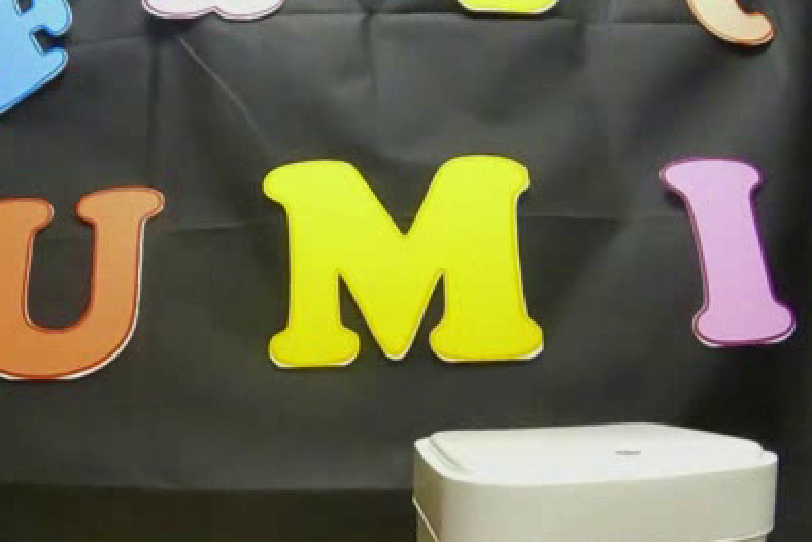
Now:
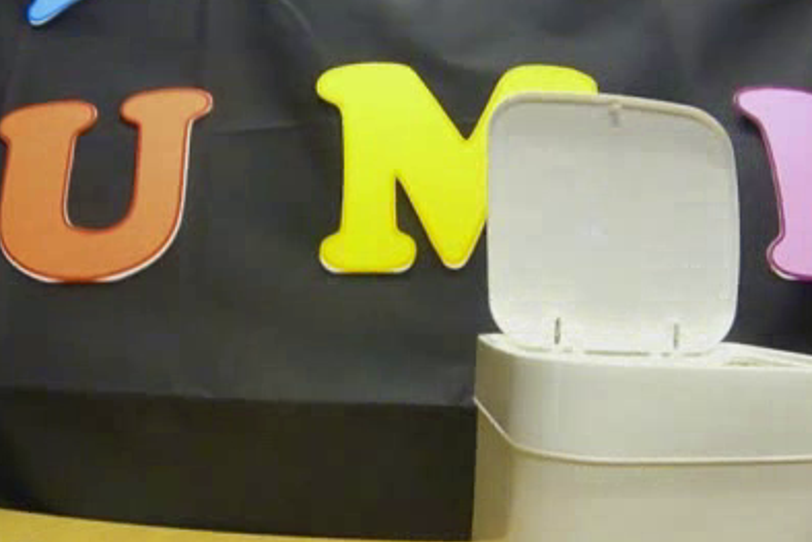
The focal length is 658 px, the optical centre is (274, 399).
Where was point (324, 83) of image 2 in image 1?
[271, 182]
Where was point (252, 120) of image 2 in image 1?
[202, 219]
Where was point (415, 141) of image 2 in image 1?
[356, 238]
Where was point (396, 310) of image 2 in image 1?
[342, 401]
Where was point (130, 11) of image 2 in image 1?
[83, 104]
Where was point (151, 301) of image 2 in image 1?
[110, 398]
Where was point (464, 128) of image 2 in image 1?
[403, 224]
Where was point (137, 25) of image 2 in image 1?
[90, 120]
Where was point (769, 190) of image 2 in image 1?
[694, 262]
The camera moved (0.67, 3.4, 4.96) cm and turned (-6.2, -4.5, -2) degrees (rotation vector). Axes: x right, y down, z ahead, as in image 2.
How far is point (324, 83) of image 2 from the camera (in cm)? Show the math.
Match in image 1: (271, 182)
Lens distortion: too large to triangulate
Depth ≈ 72.3 cm
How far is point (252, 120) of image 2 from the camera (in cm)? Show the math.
Match in image 1: (202, 219)
Lens distortion: too large to triangulate
Depth ≈ 74.2 cm
